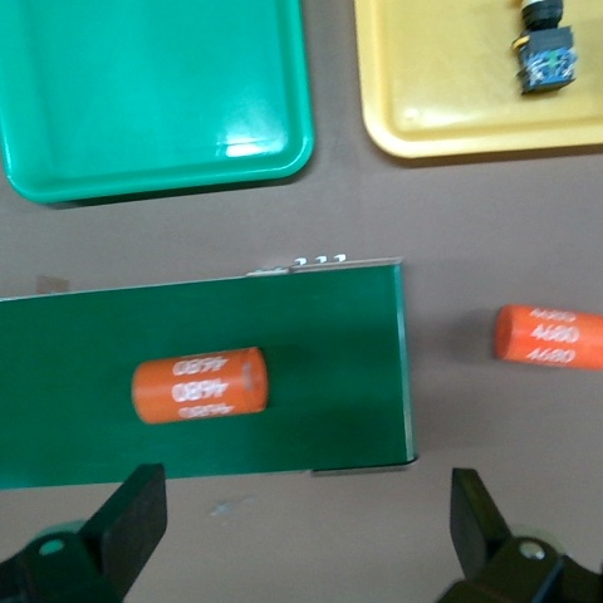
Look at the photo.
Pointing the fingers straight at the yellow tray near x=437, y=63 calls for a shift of 9 cm right and 23 cm up.
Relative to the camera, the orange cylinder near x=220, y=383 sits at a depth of 34 cm.
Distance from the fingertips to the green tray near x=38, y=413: 30 cm.
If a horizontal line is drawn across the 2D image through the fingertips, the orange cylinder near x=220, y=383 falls above it.
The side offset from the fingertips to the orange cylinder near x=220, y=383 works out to 7 cm left.
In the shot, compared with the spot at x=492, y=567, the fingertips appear higher.
